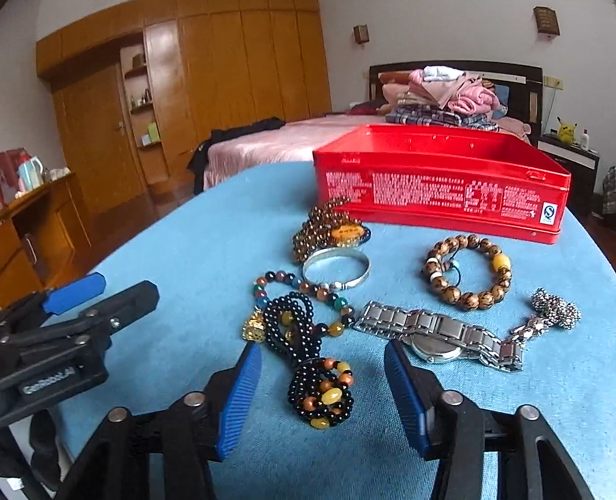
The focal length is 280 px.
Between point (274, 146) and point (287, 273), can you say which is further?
point (274, 146)

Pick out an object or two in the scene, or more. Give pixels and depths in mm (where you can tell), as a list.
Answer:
- side desk (21, 219)
- black bead necklace (318, 395)
- blue tablecloth (593, 417)
- coloured bead string (278, 282)
- wooden bead bracelet (467, 273)
- silver watch (440, 336): 121 mm

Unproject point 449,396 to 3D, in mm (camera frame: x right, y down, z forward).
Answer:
(42, 43, 67)

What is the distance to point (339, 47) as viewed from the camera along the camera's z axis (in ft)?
9.599

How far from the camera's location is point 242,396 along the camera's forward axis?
3.31 inches

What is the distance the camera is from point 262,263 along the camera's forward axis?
8.74 inches

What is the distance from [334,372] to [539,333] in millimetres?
120

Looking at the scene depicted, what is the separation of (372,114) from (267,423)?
252.8cm

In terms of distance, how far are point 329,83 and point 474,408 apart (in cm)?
412.4

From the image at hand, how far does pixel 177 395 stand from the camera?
121 mm

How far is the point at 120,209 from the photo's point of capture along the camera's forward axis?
2.829m

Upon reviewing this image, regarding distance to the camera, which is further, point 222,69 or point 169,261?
point 222,69

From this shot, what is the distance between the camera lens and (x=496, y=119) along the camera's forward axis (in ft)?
4.973

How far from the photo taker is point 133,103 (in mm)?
2401

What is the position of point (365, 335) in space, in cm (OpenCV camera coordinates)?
(3.1, 4.6, 14.2)

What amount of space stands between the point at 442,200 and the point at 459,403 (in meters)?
0.188

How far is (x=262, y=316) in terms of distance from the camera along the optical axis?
0.492ft

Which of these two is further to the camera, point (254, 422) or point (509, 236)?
point (509, 236)
